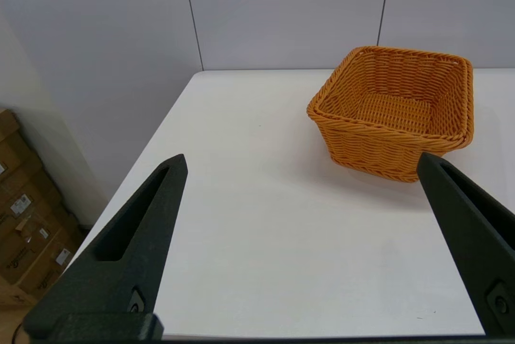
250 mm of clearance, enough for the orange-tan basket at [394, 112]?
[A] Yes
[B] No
A
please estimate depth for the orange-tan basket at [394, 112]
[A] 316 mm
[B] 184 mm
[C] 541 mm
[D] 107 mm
C
